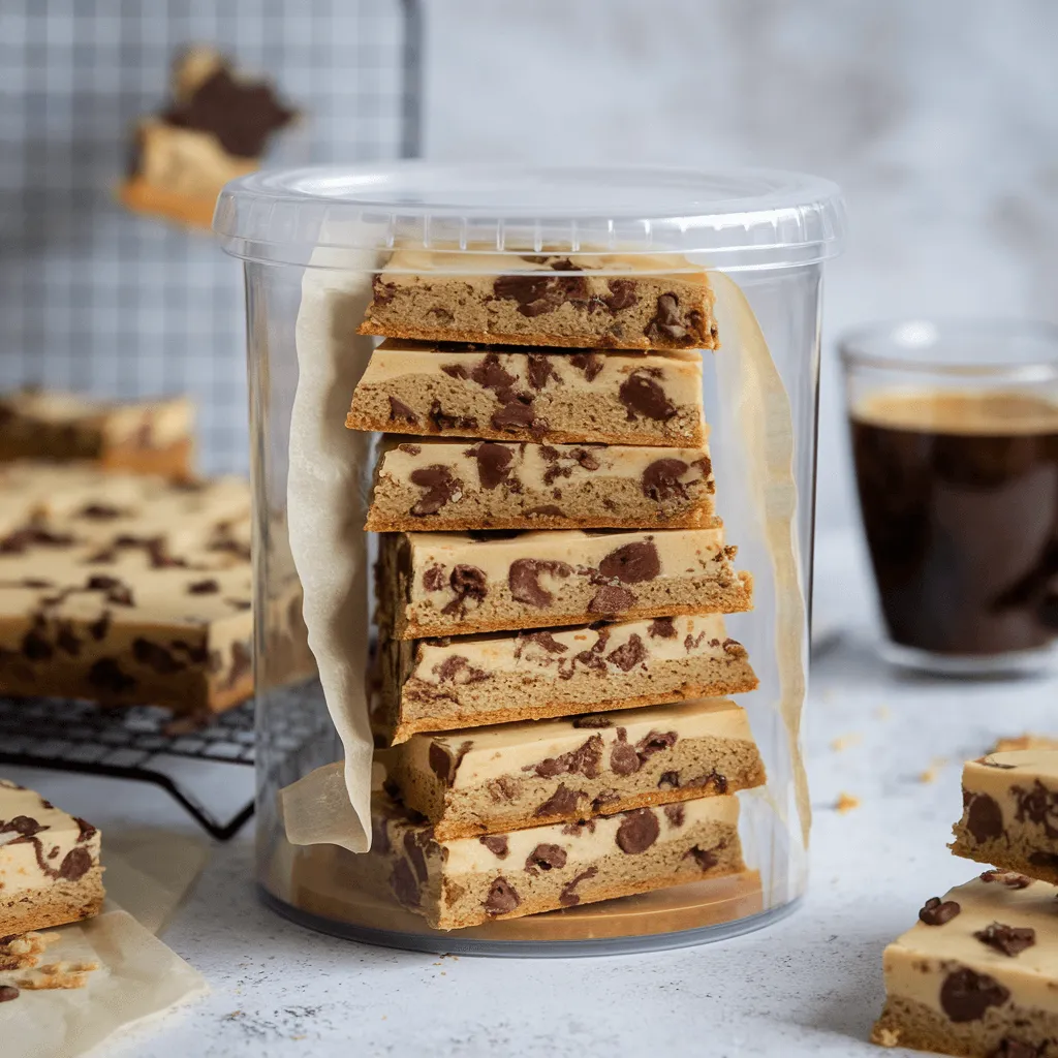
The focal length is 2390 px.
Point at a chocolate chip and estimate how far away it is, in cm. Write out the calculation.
Position in the image: (1007, 937)
Edge pixels: (973, 934), (1034, 940)
Span in the image = sqrt((1034 - 973)^2 + (940 - 934)^2) = 61 px
Actual span ≈ 1.1 cm
Depth = focal length * actual span / span in the image = 2390 * 1.1 / 61 = 43.1 cm
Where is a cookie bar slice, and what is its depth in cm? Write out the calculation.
Position in the image: (559, 671)
Edge pixels: (384, 690), (746, 655)
Span in the image = sqrt((746 - 384)^2 + (690 - 655)^2) = 364 px
Actual span ≈ 6.8 cm
Depth = focal length * actual span / span in the image = 2390 * 6.8 / 364 = 44.6 cm
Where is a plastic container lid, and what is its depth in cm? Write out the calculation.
Position in the image: (535, 212)
Edge pixels: (218, 208), (844, 220)
Span in the image = sqrt((844 - 218)^2 + (220 - 208)^2) = 626 px
Actual span ≈ 11.6 cm
Depth = focal length * actual span / span in the image = 2390 * 11.6 / 626 = 44.3 cm
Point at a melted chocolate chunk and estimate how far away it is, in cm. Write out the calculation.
Position in the image: (970, 995)
Edge pixels: (940, 999), (1008, 990)
Span in the image = sqrt((1008 - 940)^2 + (999 - 990)^2) = 69 px
Actual span ≈ 1.2 cm
Depth = focal length * actual span / span in the image = 2390 * 1.2 / 69 = 41.6 cm
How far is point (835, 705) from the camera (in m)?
0.61
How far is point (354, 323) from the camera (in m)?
0.45
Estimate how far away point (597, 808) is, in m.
0.45
